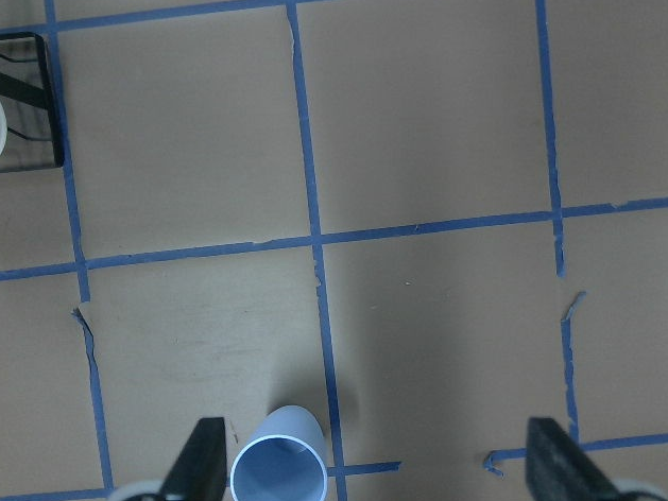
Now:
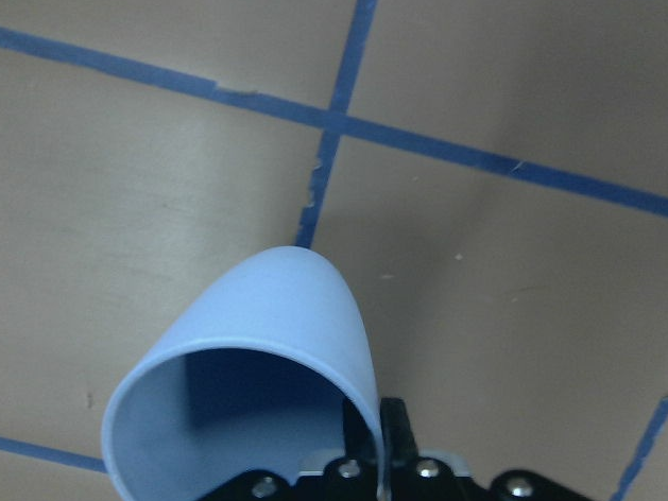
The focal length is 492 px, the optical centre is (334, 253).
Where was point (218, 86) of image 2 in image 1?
[254, 243]
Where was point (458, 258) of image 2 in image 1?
[408, 284]
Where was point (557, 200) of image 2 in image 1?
[443, 235]
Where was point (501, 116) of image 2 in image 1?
[396, 206]
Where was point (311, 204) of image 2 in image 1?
[319, 284]
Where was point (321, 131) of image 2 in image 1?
[310, 246]
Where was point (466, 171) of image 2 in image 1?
[391, 238]
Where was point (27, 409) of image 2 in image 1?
hidden
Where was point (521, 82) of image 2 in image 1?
[399, 187]
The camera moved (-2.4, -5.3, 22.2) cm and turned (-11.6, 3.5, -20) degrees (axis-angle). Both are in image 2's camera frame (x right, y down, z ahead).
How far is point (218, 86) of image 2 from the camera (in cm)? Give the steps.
In image 1: (254, 243)
Lens distortion: small
With the camera's turn undone = (254, 243) rotated by (11.6, -3.5, 20) degrees = (247, 109)
Disparity in x = 247 - 218 = 29 px
Pixels from centre = 247 - 334 = -87 px
Depth = (focal length * move right - pixels from centre * move ahead) / disparity = (492 * (-2.4) - (-87) * 22.2) / 29 = (-1180.8 - (-1931.4)) / 29 = 750.6 / 29 = 25.9 cm
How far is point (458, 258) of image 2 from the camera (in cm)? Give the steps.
In image 1: (408, 284)
Lens distortion: small
With the camera's turn undone = (408, 284) rotated by (11.6, -3.5, 20) degrees = (380, 204)
Disparity in x = 380 - 458 = -78 px
Pixels from centre = 380 - 334 = 46 px
Depth = (focal length * move right - pixels from centre * move ahead) / disparity = (492 * (-2.4) - 46 * 22.2) / (-78) = (-1180.8 - 1021.2) / (-78) = -2202 / (-78) = 28.2 cm
